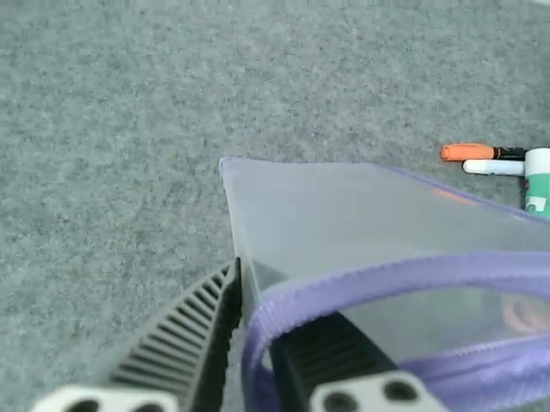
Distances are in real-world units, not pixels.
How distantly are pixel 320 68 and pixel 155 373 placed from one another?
31.5 cm

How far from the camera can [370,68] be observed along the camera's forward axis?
1.156 feet

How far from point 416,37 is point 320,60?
0.102 m

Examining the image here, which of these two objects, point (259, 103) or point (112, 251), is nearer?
point (112, 251)

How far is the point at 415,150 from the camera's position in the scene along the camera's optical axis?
32.1cm

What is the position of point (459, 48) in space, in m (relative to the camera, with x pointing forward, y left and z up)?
(0.373, -0.177, 0.152)

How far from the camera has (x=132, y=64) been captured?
328 mm

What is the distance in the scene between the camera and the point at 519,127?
34.1cm

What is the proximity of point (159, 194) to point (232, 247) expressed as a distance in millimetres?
67

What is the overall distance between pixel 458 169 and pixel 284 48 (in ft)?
0.603

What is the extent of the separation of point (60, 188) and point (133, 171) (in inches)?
2.00

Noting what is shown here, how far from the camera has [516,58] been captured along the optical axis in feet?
1.232

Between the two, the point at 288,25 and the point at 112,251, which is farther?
the point at 288,25

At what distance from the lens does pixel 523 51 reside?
380 mm

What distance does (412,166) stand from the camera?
0.314m

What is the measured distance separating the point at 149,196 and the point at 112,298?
0.075 metres

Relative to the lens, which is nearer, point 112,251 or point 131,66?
point 112,251

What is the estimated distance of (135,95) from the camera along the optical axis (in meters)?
0.316

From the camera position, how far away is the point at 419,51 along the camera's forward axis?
14.41 inches

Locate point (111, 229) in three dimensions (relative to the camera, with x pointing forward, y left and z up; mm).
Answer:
(270, 113, -16)

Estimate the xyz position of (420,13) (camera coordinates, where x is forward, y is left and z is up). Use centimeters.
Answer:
(38.7, -14.6, 19.3)

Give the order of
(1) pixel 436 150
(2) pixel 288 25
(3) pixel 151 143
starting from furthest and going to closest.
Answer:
1. (2) pixel 288 25
2. (1) pixel 436 150
3. (3) pixel 151 143

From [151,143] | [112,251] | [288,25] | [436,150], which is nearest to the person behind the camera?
[112,251]
